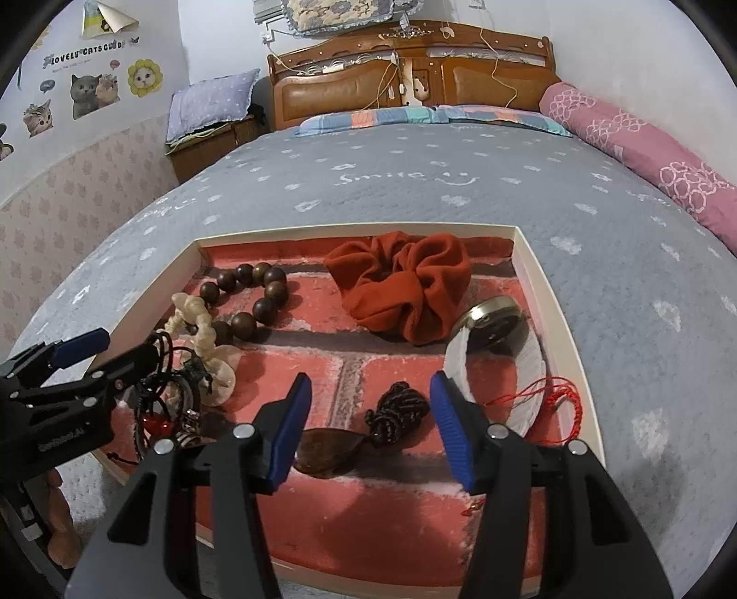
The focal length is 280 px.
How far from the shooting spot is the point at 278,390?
157 millimetres

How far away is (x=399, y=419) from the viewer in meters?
0.125

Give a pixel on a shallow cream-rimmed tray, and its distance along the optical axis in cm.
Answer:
(536, 275), 16.8 cm

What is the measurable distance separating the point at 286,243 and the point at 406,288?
0.479ft

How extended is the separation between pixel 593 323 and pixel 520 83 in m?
1.668

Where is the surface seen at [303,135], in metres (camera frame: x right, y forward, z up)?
(-0.294, 1.087, 0.743)

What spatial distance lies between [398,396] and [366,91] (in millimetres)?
1654

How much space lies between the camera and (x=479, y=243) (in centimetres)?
22.2

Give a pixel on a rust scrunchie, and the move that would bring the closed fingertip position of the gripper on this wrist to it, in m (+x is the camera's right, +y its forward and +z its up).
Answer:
(404, 290), offset (0.019, 0.030, 0.043)

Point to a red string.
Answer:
(563,406)

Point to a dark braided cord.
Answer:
(395, 411)

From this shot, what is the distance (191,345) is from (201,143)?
70.42 inches

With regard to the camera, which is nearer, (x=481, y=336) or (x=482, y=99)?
(x=481, y=336)

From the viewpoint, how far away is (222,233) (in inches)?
14.18

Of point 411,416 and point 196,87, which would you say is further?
point 196,87

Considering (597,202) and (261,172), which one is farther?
(261,172)

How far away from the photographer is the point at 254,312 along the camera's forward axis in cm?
19.2

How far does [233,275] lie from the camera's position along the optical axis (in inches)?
9.28

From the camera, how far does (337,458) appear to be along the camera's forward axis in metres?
0.118

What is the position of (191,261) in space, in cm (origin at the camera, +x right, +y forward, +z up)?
(-19.6, 26.5, 4.5)

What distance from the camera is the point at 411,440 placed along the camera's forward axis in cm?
12.7
